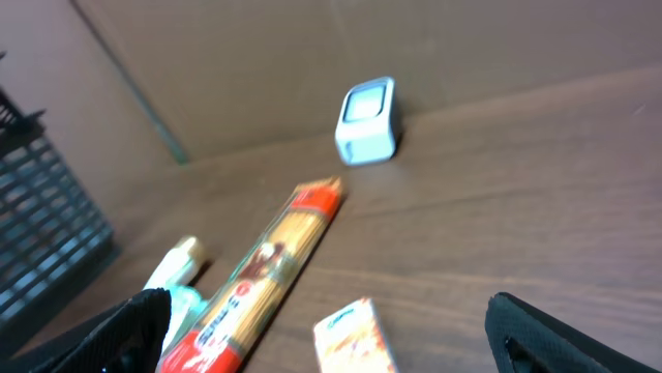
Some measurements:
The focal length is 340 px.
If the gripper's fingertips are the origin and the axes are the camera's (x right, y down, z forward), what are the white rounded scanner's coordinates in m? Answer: (0.061, -0.117, 0.410)
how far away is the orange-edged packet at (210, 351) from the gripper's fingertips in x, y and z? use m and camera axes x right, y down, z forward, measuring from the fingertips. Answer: (-0.102, 0.110, 0.195)
